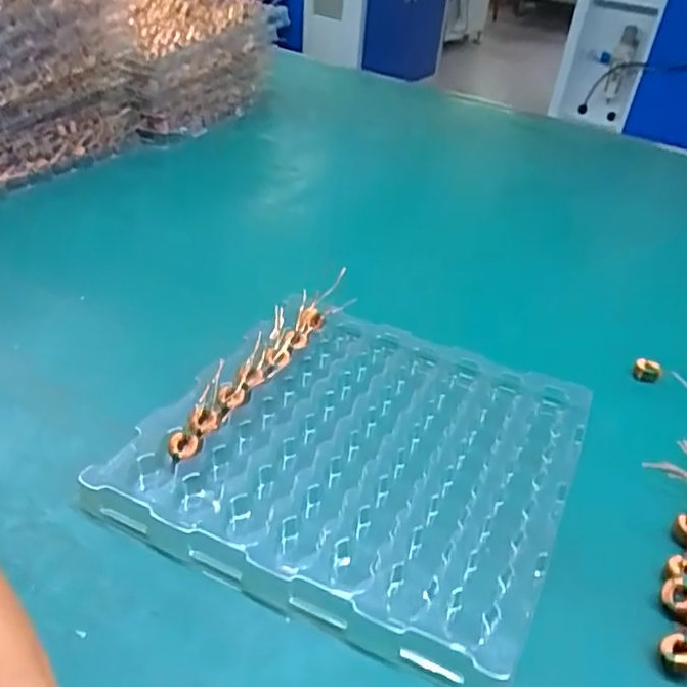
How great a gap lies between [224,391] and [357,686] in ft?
0.781

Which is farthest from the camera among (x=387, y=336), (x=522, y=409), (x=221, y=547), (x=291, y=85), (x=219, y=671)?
(x=291, y=85)

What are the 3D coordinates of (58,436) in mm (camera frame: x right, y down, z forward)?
(-210, 70, 460)

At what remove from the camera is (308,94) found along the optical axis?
1149mm

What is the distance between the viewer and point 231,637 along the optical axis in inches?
13.19

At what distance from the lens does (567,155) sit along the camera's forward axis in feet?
3.718

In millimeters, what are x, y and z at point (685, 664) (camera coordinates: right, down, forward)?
(193, 181, 332)

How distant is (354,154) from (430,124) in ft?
0.466

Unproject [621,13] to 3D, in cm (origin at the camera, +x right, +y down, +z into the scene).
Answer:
(95.5, -111.0, 231.6)

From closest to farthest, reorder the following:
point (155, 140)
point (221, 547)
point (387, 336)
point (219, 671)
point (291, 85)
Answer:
point (219, 671)
point (221, 547)
point (387, 336)
point (155, 140)
point (291, 85)

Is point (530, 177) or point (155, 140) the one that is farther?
point (530, 177)

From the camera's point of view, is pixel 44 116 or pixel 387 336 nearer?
pixel 387 336

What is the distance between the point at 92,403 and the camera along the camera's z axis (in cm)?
49.1

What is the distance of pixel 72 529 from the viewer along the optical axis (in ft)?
1.268

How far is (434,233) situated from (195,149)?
1.687ft

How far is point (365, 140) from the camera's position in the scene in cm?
117.8

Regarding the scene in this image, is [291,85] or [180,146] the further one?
[291,85]

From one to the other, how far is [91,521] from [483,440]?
29.7 cm

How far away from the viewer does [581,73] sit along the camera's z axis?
251.3 cm

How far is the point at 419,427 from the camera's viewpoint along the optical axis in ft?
1.576

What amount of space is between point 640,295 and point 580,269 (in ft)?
0.424

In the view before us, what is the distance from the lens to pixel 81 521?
39.2 centimetres

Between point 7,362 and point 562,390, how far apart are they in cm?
45.6
